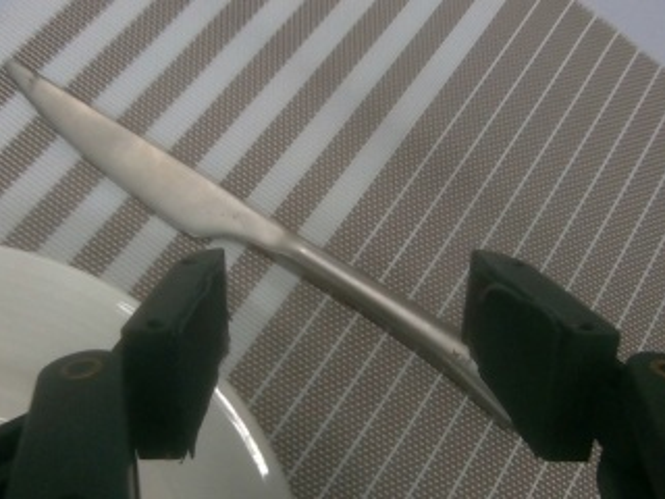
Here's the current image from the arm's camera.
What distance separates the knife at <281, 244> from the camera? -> 0.17 m.
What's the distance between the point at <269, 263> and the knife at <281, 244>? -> 0.01 m.
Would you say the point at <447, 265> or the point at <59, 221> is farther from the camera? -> The point at <447, 265>.
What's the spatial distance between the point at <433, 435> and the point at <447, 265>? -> 0.07 m.
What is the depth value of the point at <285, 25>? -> 0.19 m.
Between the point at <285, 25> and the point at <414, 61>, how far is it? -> 0.06 m.
